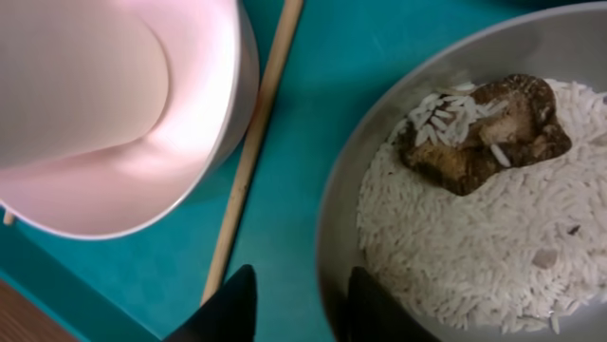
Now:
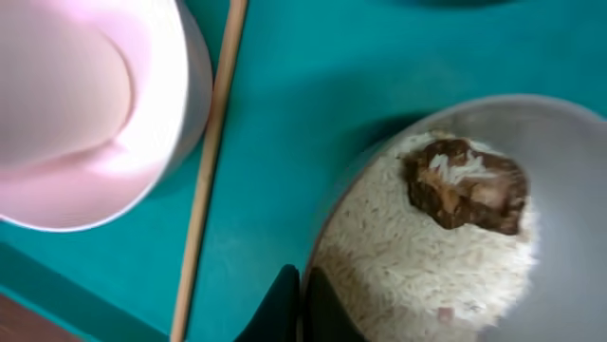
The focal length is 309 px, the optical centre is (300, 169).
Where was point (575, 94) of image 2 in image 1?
out of view
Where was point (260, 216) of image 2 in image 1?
[297, 236]
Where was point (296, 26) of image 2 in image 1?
[359, 25]
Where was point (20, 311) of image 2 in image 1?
[36, 308]
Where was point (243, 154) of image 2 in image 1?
[285, 165]
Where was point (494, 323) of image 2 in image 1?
out of view
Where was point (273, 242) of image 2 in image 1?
[309, 267]
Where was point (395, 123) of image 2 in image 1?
hidden
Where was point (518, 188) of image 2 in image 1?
moved
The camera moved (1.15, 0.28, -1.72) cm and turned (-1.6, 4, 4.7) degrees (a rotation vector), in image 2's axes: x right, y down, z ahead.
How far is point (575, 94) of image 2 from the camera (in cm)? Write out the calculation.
Same point in image 1: out of view, so can't triangulate
Depth by eye ≈ 12.6 cm
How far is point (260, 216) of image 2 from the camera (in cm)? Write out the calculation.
Same point in image 1: (297, 236)
Lens distortion: small
Corrected for the turn = (297, 236) rotated by (1.6, -4, -4.7) degrees = (281, 228)
Parallax in x = 281 - 260 = 21 px
Pixels from centre = 281 - 300 = -19 px
Depth = (focal length × move right - pixels from centre × move ahead) / parallax = (309 × 1.15 - (-19) × (-1.72)) / 21 = (355.35 - 32.68) / 21 = 322.67 / 21 = 15.4 cm
